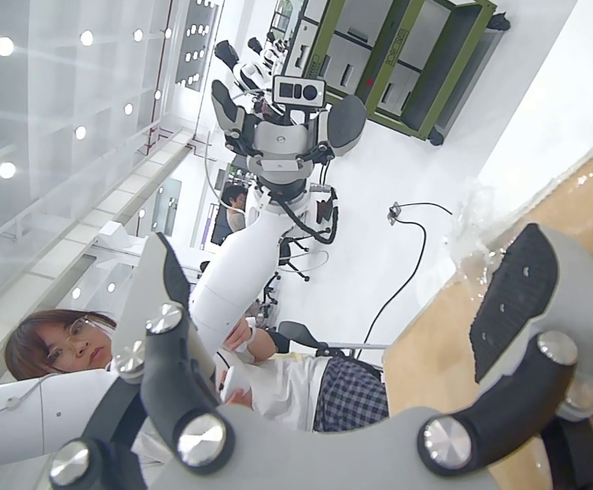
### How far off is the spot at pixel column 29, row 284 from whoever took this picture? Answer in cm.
Approximately 462.5 centimeters.

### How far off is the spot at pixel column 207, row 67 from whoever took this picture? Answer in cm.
Approximately 577.3 centimeters.

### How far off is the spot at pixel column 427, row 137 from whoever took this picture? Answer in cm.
Approximately 152.1 centimeters.

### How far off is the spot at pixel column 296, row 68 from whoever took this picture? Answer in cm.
Approximately 157.5 centimeters.

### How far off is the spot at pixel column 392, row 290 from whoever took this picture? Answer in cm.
Approximately 179.5 centimeters.

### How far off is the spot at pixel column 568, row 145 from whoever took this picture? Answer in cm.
Approximately 25.6 centimeters.

